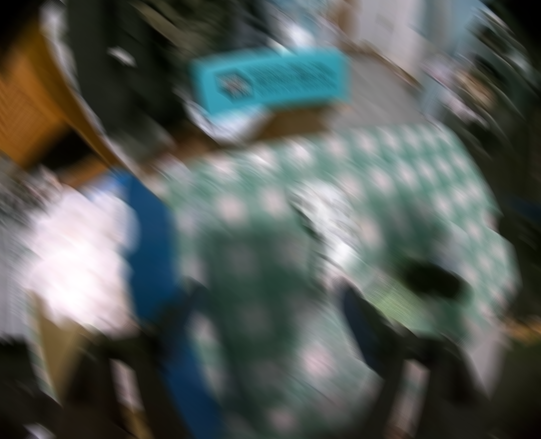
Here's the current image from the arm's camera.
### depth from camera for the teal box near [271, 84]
~36.9 cm

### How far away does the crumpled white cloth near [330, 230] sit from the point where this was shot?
~21.9 cm

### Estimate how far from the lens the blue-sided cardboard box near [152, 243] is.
~19.7 cm

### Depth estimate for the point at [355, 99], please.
~89.6 cm

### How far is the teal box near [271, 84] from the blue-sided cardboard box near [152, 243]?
~38.8 cm

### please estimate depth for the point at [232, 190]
~27.1 cm

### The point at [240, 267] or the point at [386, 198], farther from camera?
the point at [386, 198]

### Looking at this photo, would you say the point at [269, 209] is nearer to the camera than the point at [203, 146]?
yep

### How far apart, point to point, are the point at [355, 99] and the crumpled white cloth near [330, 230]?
~105.4 cm

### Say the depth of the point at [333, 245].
~21.7 cm

